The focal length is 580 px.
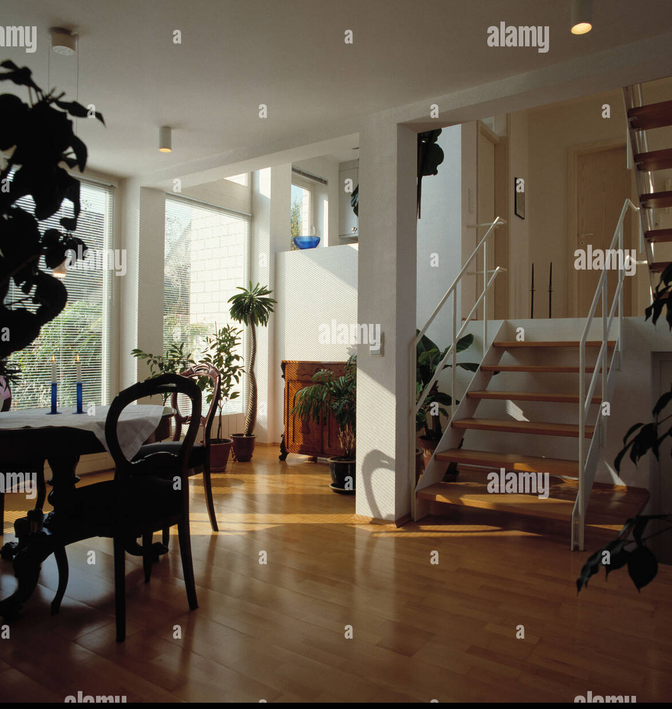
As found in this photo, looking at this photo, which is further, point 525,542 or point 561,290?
point 561,290

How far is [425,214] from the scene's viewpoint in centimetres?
547

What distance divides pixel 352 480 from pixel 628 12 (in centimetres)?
337

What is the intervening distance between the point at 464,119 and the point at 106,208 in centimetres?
339

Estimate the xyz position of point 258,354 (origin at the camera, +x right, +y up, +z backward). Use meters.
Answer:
(-0.88, 0.00, -6.57)

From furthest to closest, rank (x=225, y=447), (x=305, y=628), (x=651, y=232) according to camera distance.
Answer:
(x=225, y=447)
(x=651, y=232)
(x=305, y=628)

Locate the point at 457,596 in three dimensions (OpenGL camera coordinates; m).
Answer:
(0.56, -1.11, -2.61)

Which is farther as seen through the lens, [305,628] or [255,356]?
[255,356]

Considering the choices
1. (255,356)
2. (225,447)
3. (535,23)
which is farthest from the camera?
(255,356)

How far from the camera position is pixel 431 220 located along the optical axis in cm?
544

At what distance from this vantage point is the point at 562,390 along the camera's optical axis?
445 centimetres

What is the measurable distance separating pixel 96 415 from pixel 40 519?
58 cm

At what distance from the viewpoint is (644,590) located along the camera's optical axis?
2675 millimetres

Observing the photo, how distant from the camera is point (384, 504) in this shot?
12.2ft

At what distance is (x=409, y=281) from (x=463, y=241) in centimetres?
177

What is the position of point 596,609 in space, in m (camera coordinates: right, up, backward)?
(1.13, -1.11, -2.47)

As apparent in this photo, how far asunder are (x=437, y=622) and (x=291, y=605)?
0.64 meters

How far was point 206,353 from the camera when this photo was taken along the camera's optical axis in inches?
219

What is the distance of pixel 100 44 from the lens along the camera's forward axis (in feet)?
9.88

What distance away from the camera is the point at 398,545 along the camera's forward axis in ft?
10.9

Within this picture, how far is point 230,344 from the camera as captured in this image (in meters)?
5.43

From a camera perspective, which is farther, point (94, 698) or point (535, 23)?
point (535, 23)

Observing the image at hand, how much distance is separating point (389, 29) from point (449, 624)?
8.95 feet
